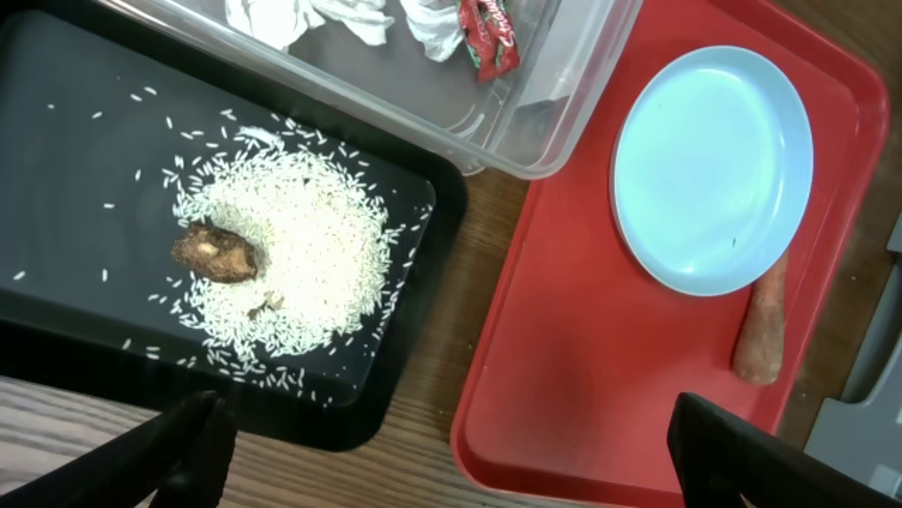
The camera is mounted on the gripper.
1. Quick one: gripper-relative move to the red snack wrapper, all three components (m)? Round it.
0.02m right / 0.07m up / 0.22m forward
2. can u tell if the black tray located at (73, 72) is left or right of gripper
left
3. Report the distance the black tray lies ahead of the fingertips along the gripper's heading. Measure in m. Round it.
0.19m
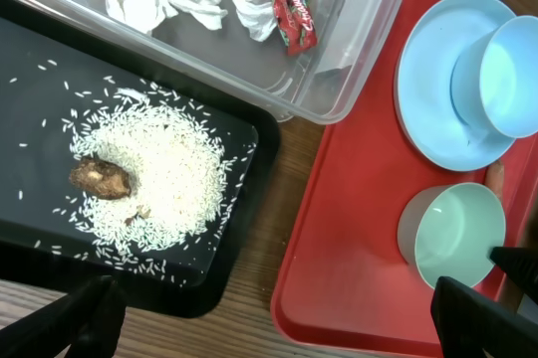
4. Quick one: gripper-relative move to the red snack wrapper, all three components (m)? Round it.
0.02m right / 0.07m up / 0.23m forward
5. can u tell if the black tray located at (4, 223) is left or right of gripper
left
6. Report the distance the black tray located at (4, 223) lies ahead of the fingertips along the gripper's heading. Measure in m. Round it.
0.14m
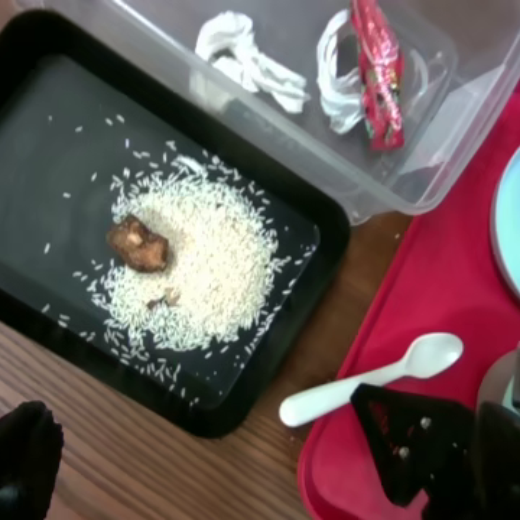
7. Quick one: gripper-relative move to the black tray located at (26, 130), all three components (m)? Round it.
0.17m left / 0.01m up / 0.27m forward
